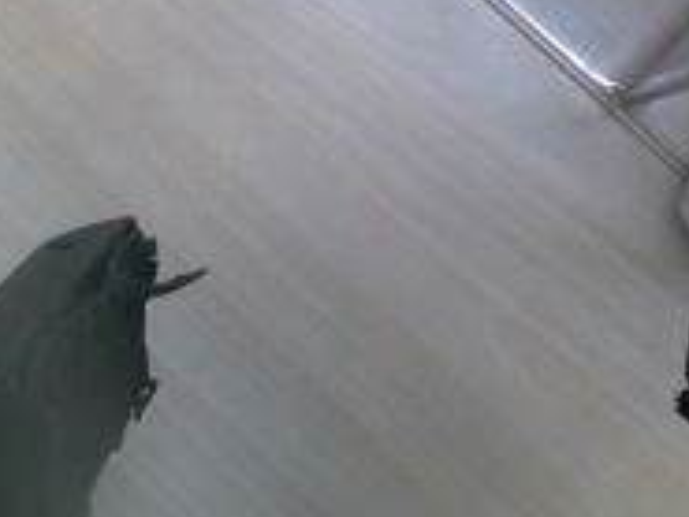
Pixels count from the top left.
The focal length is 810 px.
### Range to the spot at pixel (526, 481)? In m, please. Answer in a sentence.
Measured from the camera, the spot at pixel (526, 481) is 0.244 m away.

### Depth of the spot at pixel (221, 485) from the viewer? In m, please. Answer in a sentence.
The spot at pixel (221, 485) sits 0.251 m from the camera.

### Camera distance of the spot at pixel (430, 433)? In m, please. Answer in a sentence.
In camera coordinates, the spot at pixel (430, 433) has a depth of 0.245 m.

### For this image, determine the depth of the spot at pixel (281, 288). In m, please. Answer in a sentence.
The distance between the lens and the spot at pixel (281, 288) is 0.244 m.

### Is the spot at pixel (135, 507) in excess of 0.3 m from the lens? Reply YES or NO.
NO.

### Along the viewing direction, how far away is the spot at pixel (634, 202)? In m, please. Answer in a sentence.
Looking through the camera, the spot at pixel (634, 202) is about 0.233 m away.

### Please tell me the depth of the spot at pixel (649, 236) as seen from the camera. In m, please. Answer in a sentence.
In camera coordinates, the spot at pixel (649, 236) has a depth of 0.233 m.

